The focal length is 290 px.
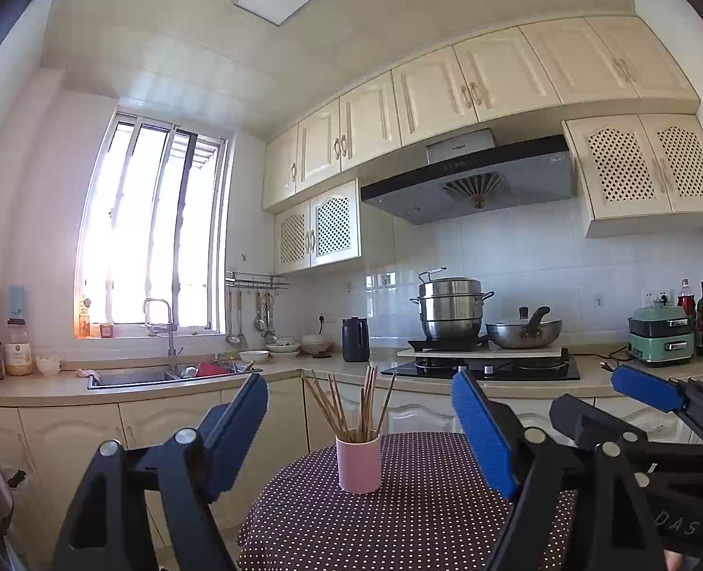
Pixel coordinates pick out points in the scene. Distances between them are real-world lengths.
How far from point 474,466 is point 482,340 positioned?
71.8cm

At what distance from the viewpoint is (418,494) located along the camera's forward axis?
41.4cm

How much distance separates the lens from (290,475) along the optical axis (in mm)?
499

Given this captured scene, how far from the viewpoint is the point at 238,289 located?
173.1 cm

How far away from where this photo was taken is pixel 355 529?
326mm

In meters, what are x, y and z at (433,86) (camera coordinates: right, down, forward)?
(0.367, -0.928, 1.094)

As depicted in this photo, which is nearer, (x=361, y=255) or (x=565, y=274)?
(x=565, y=274)

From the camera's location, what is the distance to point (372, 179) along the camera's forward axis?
151.7 centimetres

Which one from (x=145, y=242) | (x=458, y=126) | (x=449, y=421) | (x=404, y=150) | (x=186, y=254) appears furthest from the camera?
(x=186, y=254)

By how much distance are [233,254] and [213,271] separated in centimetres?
16.4

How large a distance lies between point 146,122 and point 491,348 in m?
2.295

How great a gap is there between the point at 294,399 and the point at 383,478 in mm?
865

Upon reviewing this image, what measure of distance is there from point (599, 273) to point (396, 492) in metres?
1.250

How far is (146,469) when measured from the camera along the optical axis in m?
0.060

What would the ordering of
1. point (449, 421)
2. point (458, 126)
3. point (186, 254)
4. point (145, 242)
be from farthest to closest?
point (186, 254), point (145, 242), point (458, 126), point (449, 421)

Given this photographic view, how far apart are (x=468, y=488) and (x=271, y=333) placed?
1.625 metres

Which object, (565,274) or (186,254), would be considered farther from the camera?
(186,254)

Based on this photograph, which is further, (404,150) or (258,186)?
(258,186)

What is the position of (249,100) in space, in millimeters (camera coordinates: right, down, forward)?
(-643, -1167, 1505)

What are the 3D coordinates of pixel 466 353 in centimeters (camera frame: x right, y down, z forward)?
(40.9, 24.1, 97.2)

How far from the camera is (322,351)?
183.7cm

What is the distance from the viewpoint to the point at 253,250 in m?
1.841

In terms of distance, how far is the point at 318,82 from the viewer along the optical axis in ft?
4.656
